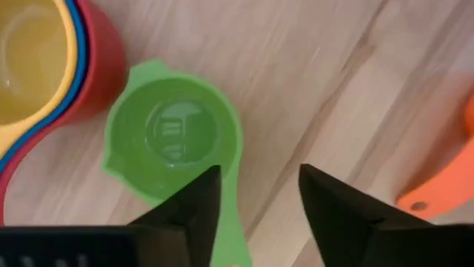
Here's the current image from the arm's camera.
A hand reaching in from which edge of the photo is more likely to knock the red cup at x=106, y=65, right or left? Left
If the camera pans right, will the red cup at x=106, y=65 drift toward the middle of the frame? No
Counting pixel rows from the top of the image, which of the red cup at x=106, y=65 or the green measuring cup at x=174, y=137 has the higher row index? The green measuring cup
